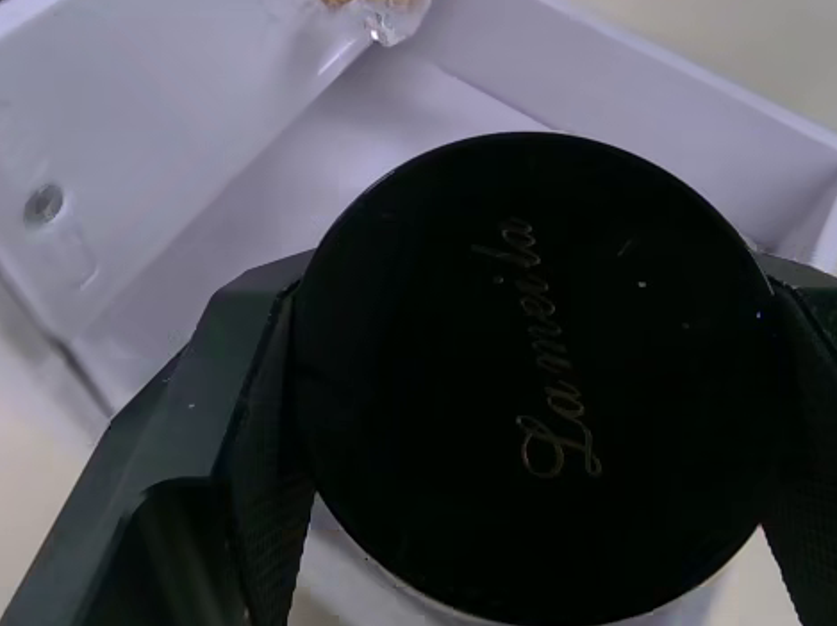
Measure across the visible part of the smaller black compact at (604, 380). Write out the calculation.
Real span ≈ 5.0 cm
Endpoints: (290, 380), (780, 380)
Span in the image = 780 - 290 = 490 px
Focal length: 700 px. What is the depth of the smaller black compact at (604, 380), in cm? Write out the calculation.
Distance = focal length × real span / span in the image = 700 × 5.0 / 490 = 7.1 cm
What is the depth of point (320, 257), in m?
0.07
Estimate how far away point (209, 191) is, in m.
0.12
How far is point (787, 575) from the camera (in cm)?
7.2
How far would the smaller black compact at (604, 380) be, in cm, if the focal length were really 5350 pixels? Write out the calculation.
Distance = focal length × real span / span in the image = 5350 × 5.0 / 490 = 54.6 cm
